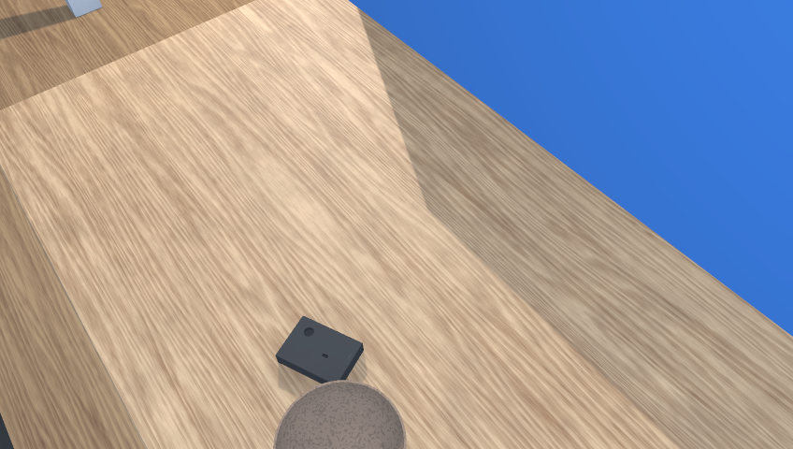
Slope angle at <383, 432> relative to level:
44°
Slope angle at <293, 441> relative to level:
51°
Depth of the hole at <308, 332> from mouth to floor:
0.5 cm
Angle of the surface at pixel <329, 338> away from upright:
90°
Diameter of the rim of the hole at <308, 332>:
1.2 cm
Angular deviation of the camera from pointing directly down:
38°
